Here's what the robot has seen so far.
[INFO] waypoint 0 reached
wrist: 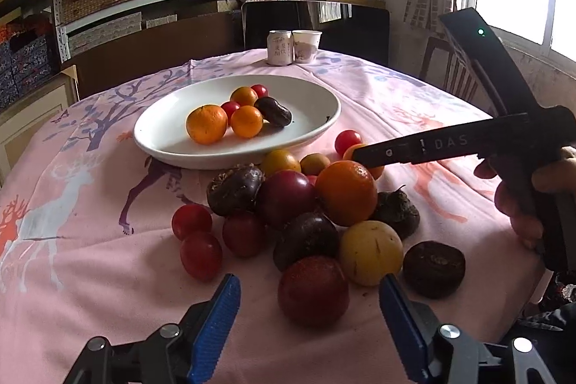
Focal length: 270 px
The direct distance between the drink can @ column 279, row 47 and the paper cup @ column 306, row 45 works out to 6.9 centimeters.
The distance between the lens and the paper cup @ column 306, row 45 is 56.7 centimeters.
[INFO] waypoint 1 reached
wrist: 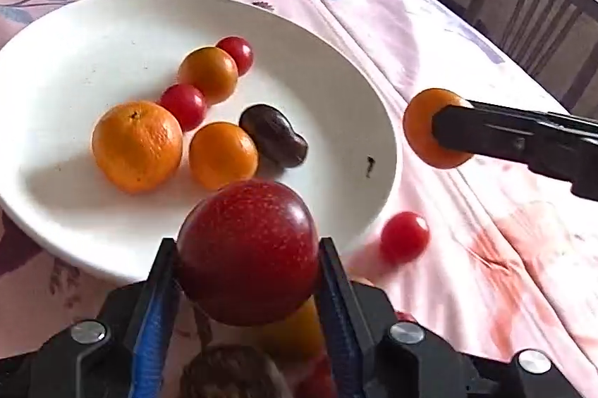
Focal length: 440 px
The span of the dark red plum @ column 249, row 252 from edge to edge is 3.5 centimeters.
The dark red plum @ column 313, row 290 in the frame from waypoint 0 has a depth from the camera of 12.7 centimeters.
